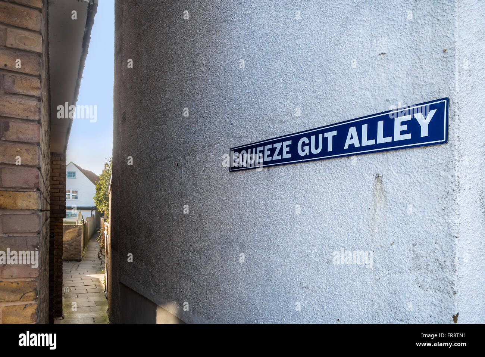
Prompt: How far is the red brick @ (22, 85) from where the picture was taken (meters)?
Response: 1.431

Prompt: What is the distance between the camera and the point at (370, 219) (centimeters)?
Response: 133.8

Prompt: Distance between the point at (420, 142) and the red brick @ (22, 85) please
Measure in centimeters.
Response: 123.4

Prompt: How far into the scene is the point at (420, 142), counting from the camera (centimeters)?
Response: 125.9

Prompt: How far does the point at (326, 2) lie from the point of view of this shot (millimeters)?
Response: 1460

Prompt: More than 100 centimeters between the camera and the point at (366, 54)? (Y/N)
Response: Y

